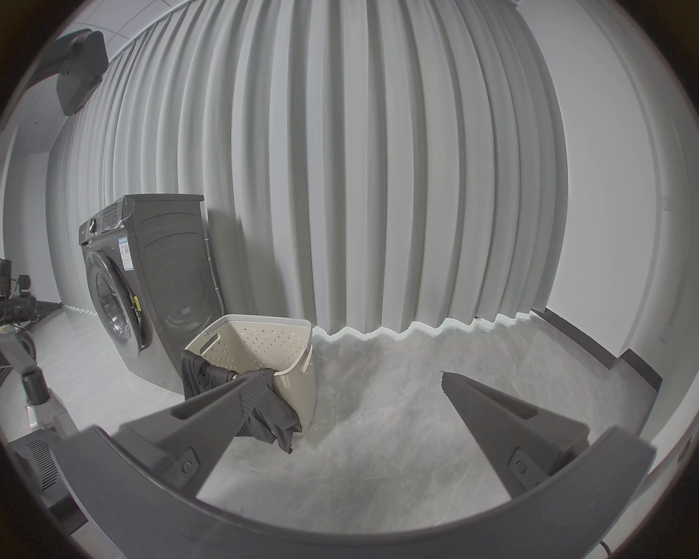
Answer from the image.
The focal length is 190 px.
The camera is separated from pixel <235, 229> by 0.938 meters.
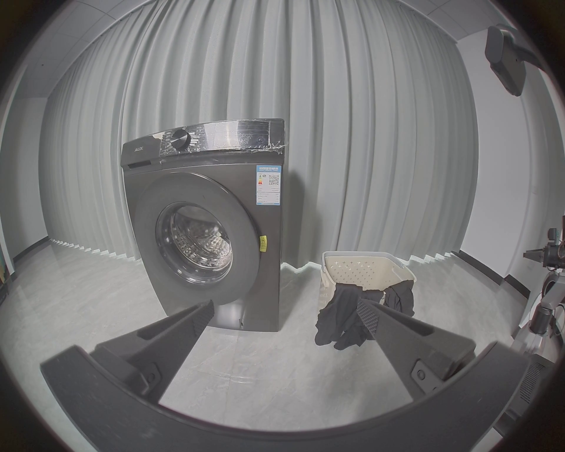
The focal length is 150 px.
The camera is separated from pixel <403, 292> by 0.438 meters.
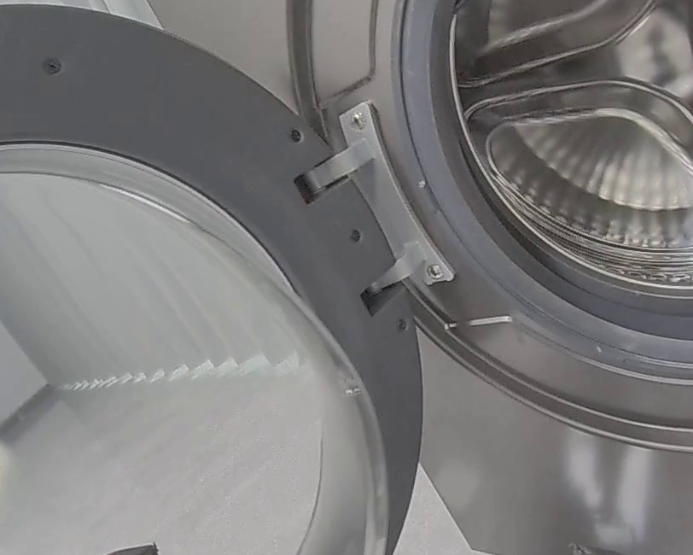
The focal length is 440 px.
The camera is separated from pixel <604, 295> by 0.296 meters.
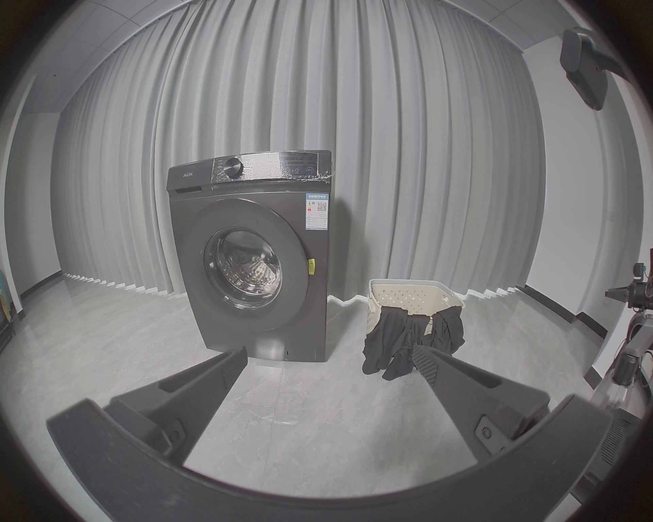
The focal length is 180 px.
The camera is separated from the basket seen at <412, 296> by 0.819 meters.
